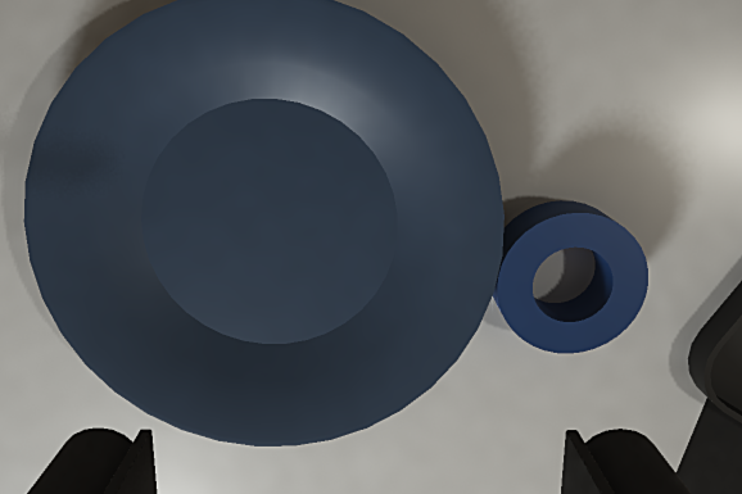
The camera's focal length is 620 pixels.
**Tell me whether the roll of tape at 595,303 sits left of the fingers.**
no

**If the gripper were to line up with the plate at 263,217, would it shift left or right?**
left

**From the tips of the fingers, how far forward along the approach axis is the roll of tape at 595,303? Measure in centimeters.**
15.4

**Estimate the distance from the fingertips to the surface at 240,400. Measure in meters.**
0.180

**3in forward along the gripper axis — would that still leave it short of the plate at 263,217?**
yes

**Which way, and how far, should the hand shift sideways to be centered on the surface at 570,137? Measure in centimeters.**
8.6 right

